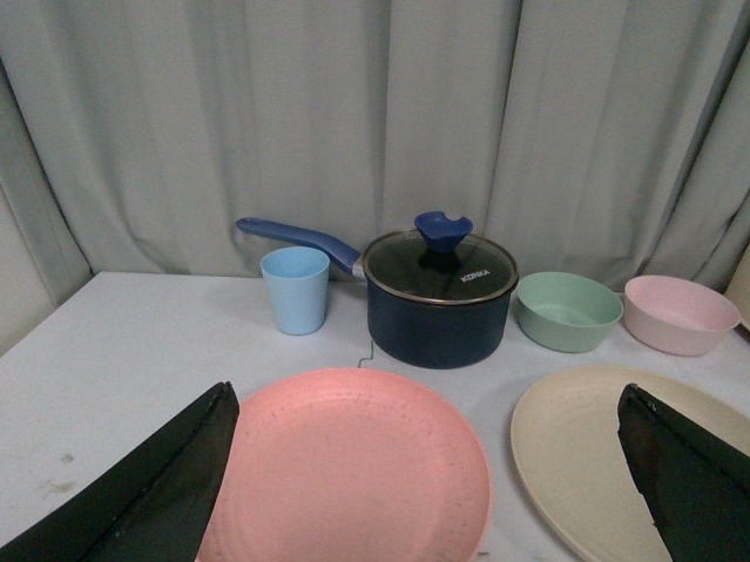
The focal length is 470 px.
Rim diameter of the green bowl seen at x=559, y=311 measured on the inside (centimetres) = 12.1
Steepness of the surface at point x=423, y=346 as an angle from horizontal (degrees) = 86
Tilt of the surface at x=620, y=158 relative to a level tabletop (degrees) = 86
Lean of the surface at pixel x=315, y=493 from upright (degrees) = 90
